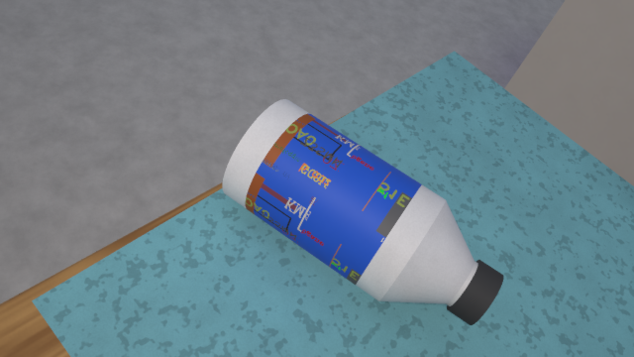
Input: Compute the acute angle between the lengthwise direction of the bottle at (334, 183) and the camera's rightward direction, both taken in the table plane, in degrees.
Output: 33
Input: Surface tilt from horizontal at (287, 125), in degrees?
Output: 3
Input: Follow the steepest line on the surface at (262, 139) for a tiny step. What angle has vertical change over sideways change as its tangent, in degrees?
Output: 29
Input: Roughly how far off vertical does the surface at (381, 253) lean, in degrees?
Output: 36
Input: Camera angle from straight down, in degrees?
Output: 40
